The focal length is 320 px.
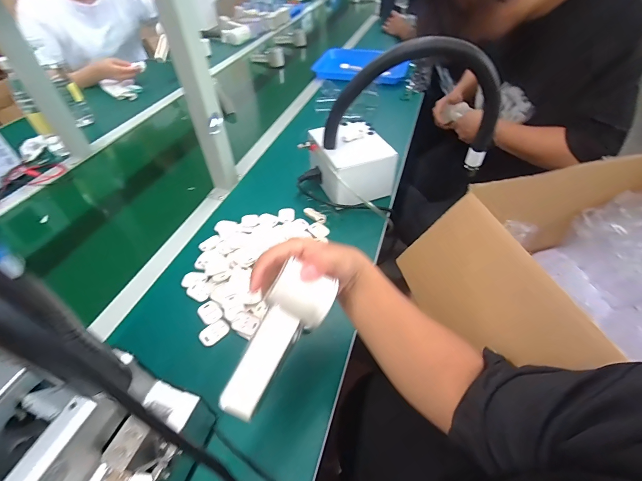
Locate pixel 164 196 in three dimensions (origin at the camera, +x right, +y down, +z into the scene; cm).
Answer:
(-52.0, -14.5, 105.6)

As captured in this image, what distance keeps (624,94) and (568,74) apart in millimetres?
167

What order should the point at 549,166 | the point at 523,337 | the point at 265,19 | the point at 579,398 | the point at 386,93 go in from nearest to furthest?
the point at 579,398 → the point at 523,337 → the point at 549,166 → the point at 386,93 → the point at 265,19

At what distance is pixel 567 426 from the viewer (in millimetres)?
217

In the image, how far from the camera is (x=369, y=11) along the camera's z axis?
1937mm

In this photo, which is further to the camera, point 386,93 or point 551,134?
point 386,93

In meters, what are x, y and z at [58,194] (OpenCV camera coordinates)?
(-0.687, -0.120, 0.830)

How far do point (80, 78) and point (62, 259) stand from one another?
24.43 inches

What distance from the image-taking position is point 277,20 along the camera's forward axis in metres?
1.579

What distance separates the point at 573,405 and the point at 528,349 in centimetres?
16.9

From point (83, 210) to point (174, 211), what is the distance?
10.15 inches

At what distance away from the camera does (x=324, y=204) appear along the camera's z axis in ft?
2.152

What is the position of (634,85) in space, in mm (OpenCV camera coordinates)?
(577, -285, 584)

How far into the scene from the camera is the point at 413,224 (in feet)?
2.600

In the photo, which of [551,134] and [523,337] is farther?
[551,134]

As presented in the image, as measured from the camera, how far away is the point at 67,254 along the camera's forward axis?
874mm

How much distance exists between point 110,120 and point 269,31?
898 mm

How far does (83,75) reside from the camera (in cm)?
104.7

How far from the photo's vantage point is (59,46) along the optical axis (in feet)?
3.568

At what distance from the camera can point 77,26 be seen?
110.0cm

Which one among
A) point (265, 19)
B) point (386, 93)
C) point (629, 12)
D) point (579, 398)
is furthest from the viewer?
point (265, 19)

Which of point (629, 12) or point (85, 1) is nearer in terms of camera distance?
point (629, 12)

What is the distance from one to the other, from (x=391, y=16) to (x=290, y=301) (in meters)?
1.632
